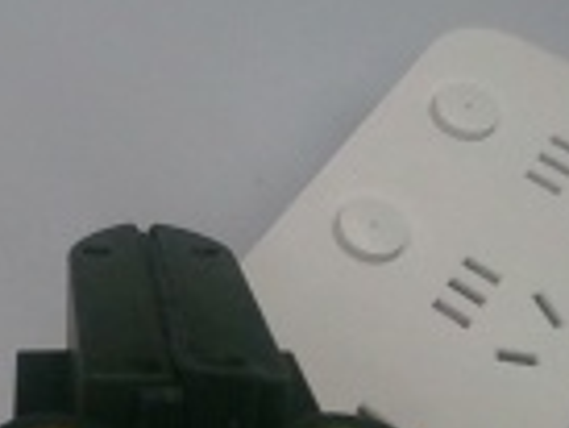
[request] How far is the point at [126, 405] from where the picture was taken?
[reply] Looks like 2.9 inches.
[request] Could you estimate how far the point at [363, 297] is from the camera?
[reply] About 7.6 inches.
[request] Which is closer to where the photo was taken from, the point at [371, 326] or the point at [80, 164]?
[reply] It's the point at [371, 326].
